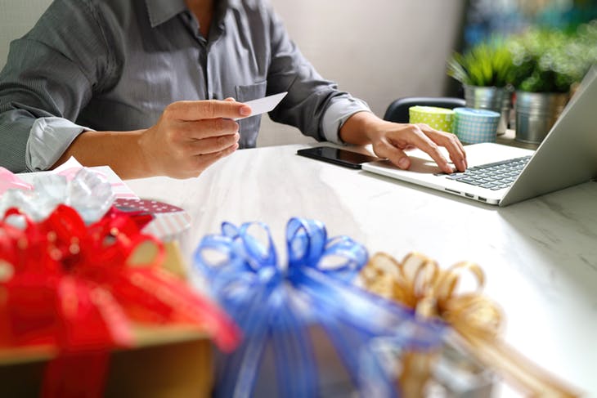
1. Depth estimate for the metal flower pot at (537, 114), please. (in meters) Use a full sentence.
The distance between the lens and the metal flower pot at (537, 114) is 1.61 meters.
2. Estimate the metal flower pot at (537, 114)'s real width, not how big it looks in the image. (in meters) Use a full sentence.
The breadth of the metal flower pot at (537, 114) is about 0.12 meters.
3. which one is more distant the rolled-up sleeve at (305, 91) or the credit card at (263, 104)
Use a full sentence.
Comparing the rolled-up sleeve at (305, 91) with the credit card at (263, 104), the object at greater depth is the rolled-up sleeve.
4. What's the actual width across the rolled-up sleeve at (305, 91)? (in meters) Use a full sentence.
The width across the rolled-up sleeve at (305, 91) works out to 0.14 meters.
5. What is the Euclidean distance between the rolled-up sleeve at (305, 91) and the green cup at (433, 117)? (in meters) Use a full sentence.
distance from the rolled-up sleeve at (305, 91) to the green cup at (433, 117) is roughly 0.30 meters
